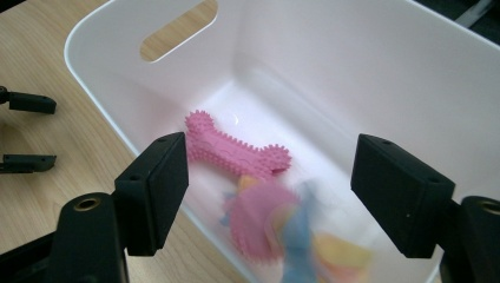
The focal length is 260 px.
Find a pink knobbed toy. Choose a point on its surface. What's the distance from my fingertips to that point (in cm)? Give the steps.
Where the fingertips would meet: at (269, 156), depth: about 11.2 cm
Pink knobbed toy: at (214, 147), depth: about 24.8 cm
Ahead = object depth - fingertip depth = 24.8 - 11.2 = 13.6 cm
Right of the fingertips: about -4.3 cm
Down from the fingertips: about 0.0 cm
Straight-line distance = sqrt(ahead^2 + right^2 + down^2) = sqrt(13.6^2 + (-4.3)^2 + 0.0^2) = 14.3 cm
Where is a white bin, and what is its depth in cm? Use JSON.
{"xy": [308, 72], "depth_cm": 27.2}
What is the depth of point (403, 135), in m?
0.228
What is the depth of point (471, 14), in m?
1.221
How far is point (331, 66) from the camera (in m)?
0.243
